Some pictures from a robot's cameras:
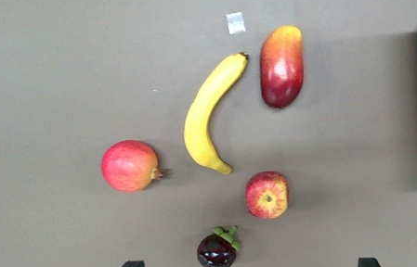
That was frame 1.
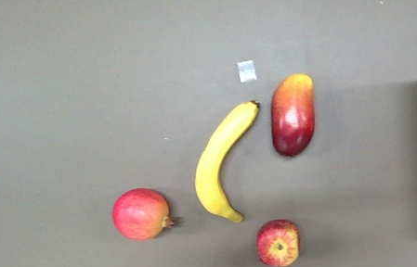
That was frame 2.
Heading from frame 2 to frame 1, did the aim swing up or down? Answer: Down
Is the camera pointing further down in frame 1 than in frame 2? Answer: Yes
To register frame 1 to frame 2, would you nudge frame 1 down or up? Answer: Down
